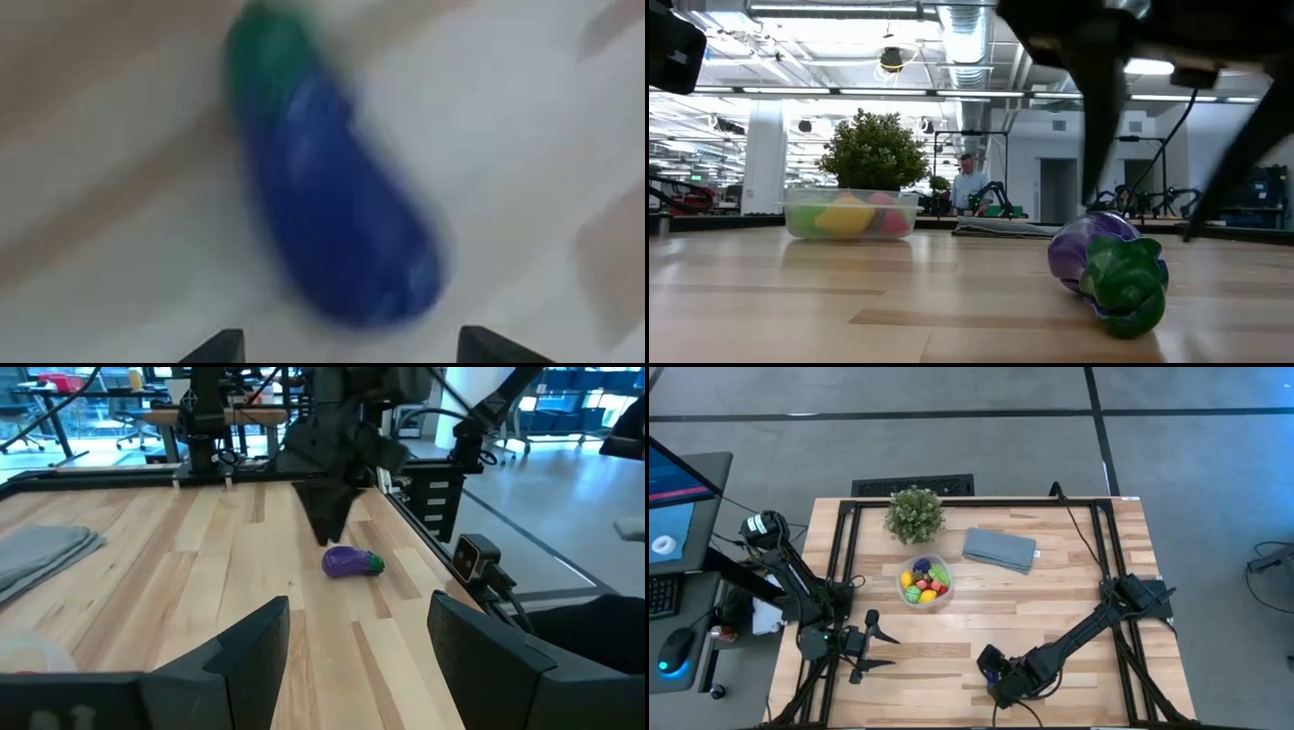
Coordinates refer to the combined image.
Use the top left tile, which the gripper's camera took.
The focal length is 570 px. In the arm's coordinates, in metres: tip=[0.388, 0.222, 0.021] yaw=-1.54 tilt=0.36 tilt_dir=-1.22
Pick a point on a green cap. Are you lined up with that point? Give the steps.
Green cap: at (270, 51)
Going straight down, the gripper lands at: (338, 333)
Gap right in the picture ≈ -0.012 m
Gap up in the picture ≈ 0.054 m
Picture right, in the arm's axes = (cos(yaw), sin(yaw)) = (cos(-1.54), sin(-1.54)) = (0.031, -1.000)
Picture up, in the arm's axes = (-sin(yaw), cos(yaw)) = (1.000, 0.031)
Move = gap right × picture right + gap up × picture up = -0.012 × (0.031, -1.000) + 0.054 × (1.000, 0.031) = (0.054, 0.014) m
Goal = tip + move = (0.388, 0.222) + (0.054, 0.014) = (0.442, 0.236) m
Distance to move = √(0.054² + 0.014²) = 0.056 m
Lined up (within 0.02 m)? 0.056 ≥ 0.02, so no
